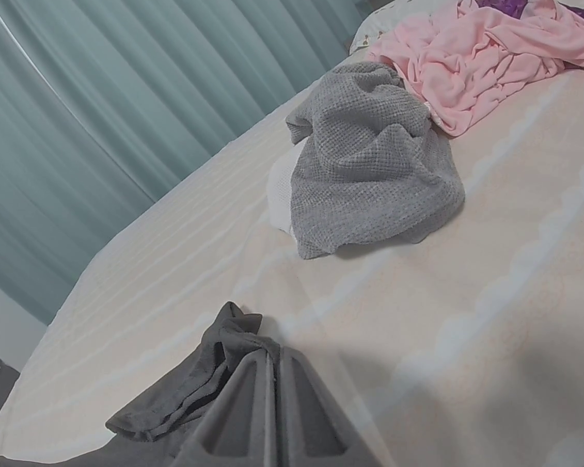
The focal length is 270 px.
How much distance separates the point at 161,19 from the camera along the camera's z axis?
0.945m

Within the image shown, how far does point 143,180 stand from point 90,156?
345 millimetres

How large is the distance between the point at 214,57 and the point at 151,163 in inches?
25.27

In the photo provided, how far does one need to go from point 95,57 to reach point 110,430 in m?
1.526

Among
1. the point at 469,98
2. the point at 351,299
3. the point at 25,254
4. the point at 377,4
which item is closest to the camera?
the point at 351,299

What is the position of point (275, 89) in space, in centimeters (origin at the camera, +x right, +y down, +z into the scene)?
(-7.3, -73.1, 124.9)

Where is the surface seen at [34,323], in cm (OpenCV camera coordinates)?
(-209.9, 79.5, 157.6)

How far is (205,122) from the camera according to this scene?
1.250m

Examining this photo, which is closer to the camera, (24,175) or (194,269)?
(194,269)

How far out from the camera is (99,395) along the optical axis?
242 mm

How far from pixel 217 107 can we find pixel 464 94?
1251 millimetres

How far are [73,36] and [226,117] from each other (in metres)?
0.929

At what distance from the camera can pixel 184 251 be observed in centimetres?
41.2

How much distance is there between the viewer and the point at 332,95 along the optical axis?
0.616 feet

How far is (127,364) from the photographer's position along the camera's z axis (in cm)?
26.1

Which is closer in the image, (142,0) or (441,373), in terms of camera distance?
(441,373)

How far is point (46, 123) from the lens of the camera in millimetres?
1035

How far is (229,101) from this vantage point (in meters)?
1.228

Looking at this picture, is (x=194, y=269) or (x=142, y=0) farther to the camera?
(x=142, y=0)

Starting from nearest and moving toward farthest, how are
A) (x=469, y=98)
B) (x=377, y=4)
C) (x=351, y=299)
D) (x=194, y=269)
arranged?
(x=351, y=299)
(x=469, y=98)
(x=194, y=269)
(x=377, y=4)

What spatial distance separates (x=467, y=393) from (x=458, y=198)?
0.391 feet

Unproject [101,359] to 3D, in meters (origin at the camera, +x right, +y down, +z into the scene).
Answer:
(-0.261, 0.181, 0.302)

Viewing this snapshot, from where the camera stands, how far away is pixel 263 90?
123.7cm
